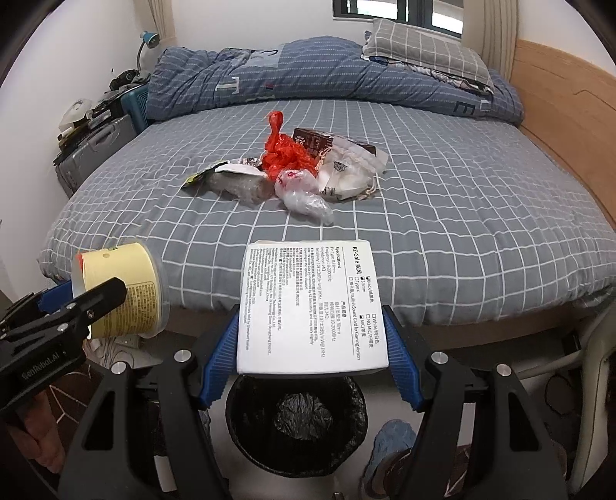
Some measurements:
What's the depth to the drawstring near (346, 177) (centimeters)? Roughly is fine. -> ~36 centimeters
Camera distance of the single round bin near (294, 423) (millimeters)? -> ~550 millimeters
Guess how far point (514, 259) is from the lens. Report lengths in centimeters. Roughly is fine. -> ~28 centimeters
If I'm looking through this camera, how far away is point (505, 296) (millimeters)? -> ~269 millimeters
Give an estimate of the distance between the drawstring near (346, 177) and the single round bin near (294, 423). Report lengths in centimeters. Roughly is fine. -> ~65 centimeters
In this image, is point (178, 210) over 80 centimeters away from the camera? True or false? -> False
